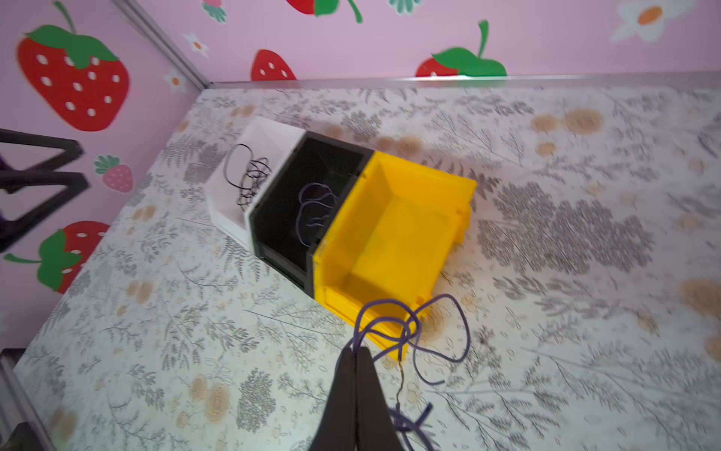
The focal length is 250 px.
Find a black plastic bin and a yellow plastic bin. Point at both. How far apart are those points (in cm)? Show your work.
Black plastic bin: at (326, 162), depth ≈ 39.9 cm
Yellow plastic bin: at (401, 220), depth ≈ 34.2 cm
Gap across the image ≈ 13.8 cm
Depth gap = 39.9 - 34.2 = 5.7 cm
Distance = √(gap across the image² + depth gap²) = √(13.8² + 5.7²) = 14.9 cm
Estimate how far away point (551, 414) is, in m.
0.223
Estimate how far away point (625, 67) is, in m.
0.332
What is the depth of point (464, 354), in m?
0.260
